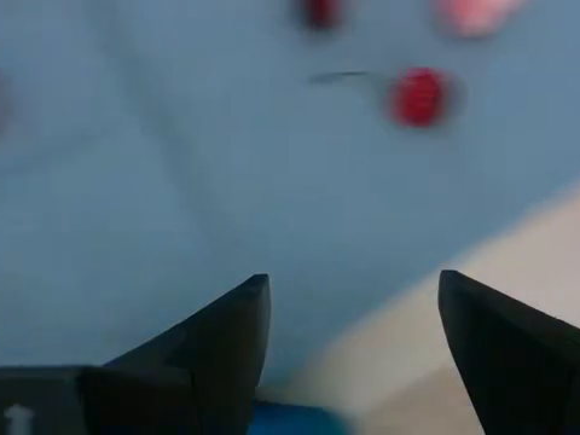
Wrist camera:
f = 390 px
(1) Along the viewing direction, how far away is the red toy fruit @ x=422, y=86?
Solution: About 165 mm.
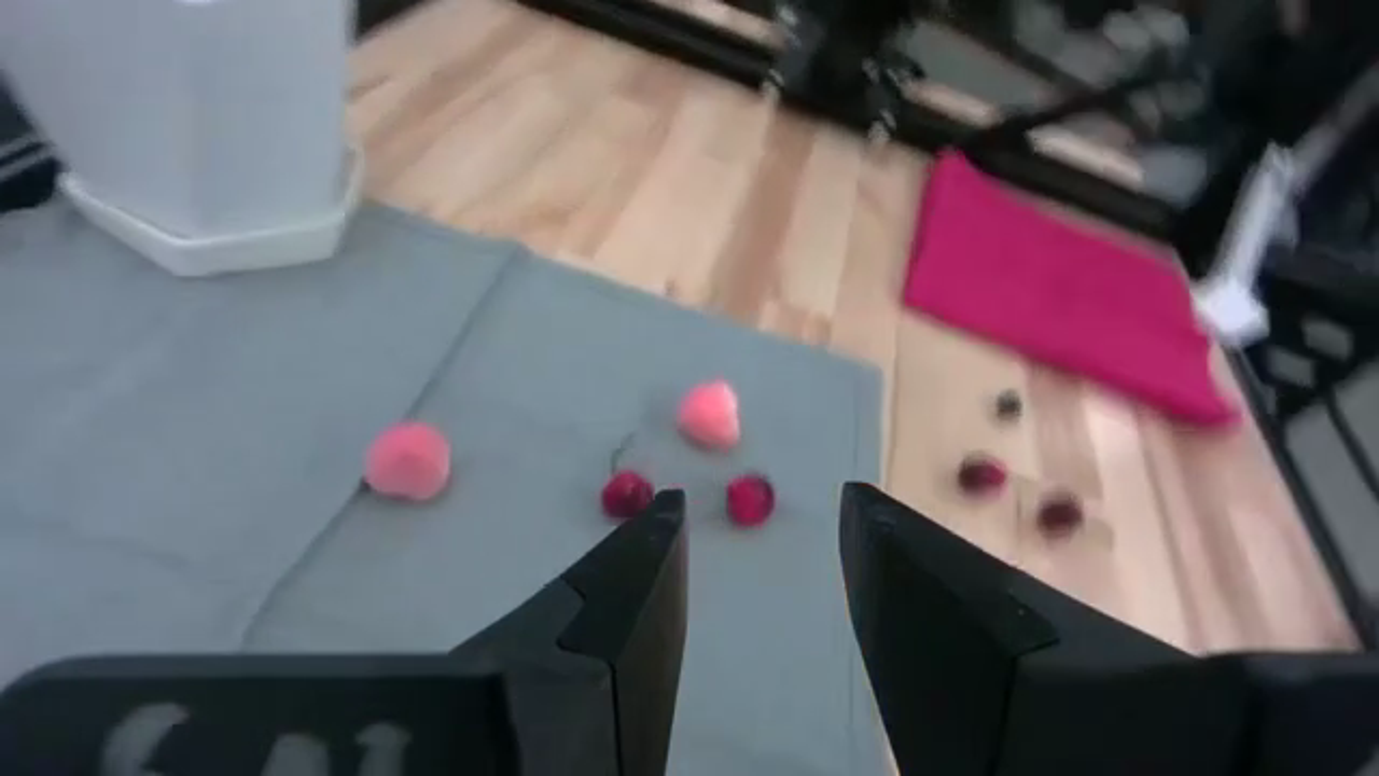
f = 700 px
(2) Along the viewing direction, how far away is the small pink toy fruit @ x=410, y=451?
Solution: About 275 mm.
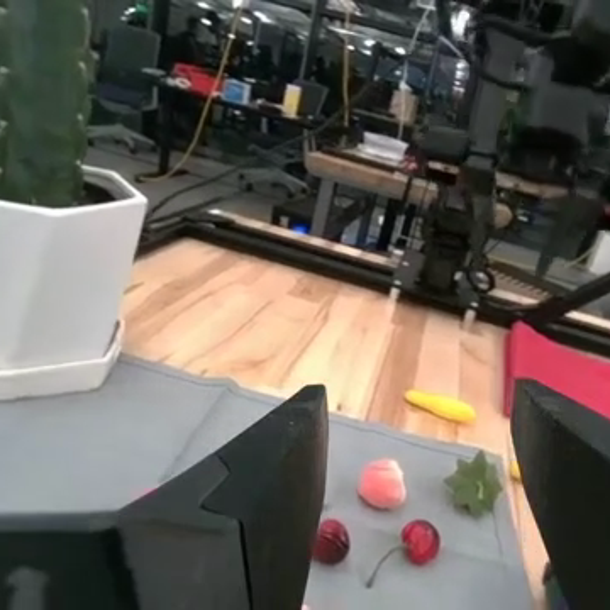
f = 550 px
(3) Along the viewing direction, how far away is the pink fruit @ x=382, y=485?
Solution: About 355 mm.
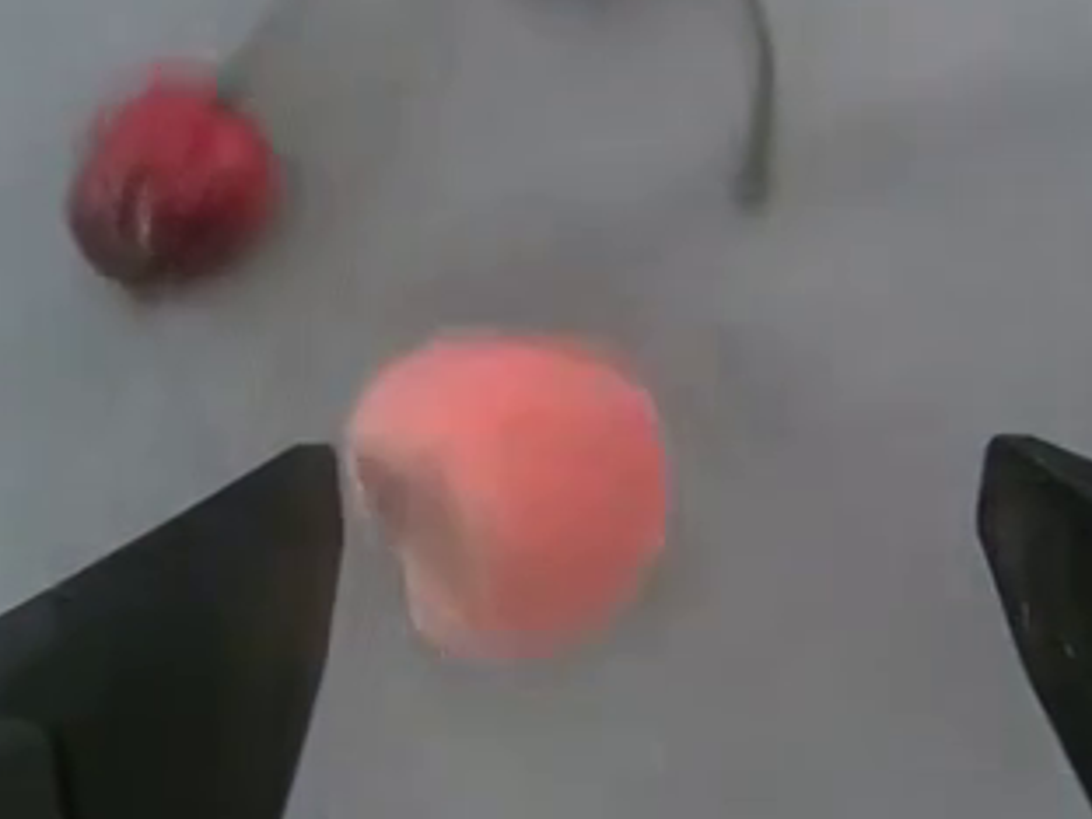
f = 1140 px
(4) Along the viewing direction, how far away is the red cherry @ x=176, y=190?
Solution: About 115 mm.
